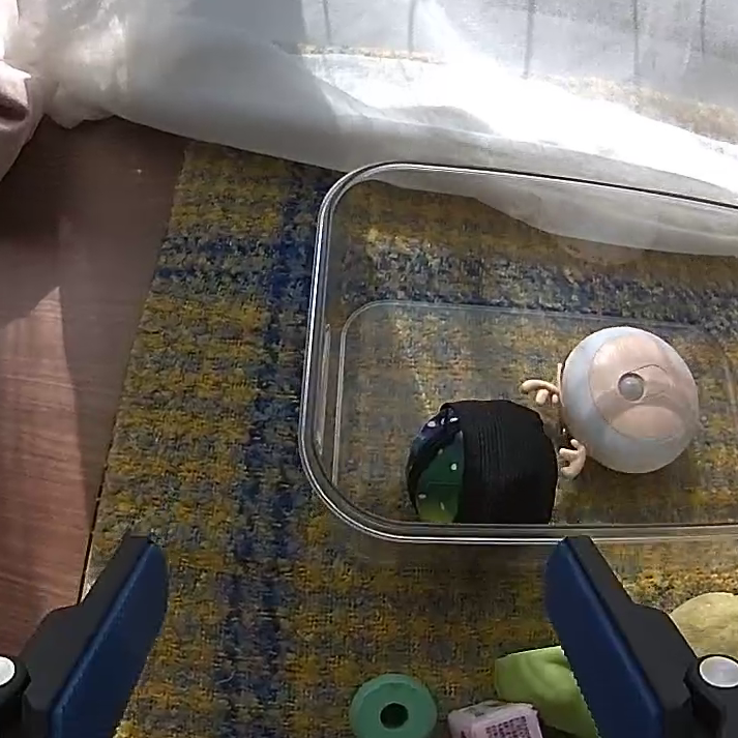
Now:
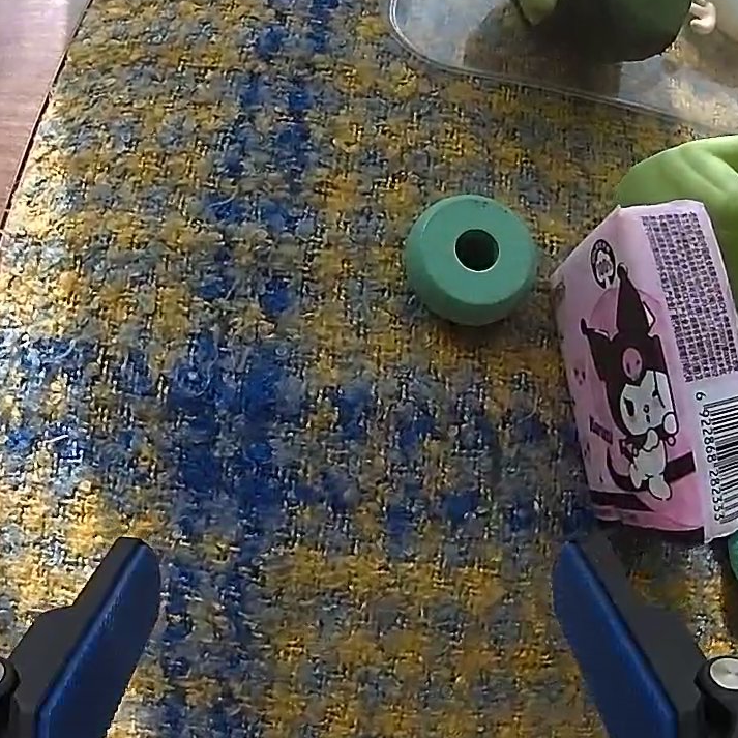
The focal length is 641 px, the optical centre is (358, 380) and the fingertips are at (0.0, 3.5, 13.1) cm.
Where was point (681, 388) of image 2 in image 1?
out of view
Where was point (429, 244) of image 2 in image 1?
[362, 719]
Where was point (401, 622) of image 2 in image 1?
out of view
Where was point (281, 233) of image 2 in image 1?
[267, 700]
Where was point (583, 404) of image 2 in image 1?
out of view
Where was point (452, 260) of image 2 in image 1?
[378, 726]
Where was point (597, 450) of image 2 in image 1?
out of view
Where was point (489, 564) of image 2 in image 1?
out of view
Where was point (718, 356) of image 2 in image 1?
out of view
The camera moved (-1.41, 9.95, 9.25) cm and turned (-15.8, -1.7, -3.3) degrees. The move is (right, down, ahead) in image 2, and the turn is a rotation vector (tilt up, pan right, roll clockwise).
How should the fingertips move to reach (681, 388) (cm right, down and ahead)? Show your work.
Same point in image 1: out of view, so can't triangulate
Depth by eye ≈ 12.1 cm
Right of the camera ≈ 6.7 cm
Down from the camera ≈ 0.2 cm
Offset = (right, down, depth) − fingertips = (6.7, 0.2, 12.1) − (0.0, 3.5, 13.1) = (6.7, -3.3, -1.0) cm
Between the fingers? no
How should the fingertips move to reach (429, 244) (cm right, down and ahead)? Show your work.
Same point in image 1: (362, 719)
Lens distortion: too large to triangulate
Depth by eye ≈ 16.1 cm
Right of the camera = (x − centre x) × depth / focal length = (429 − 358) × 16.1 / 641 = 1.8 cm
Down from the camera = (y − centre y) × depth / focal length = (244 − 380) × 16.1 / 641 = -3.4 cm
Offset = (right, down, depth) − fingertips = (1.8, -3.4, 16.1) − (0.0, 3.5, 13.1) = (1.8, -6.9, 3.0) cm
Between the fingers? no
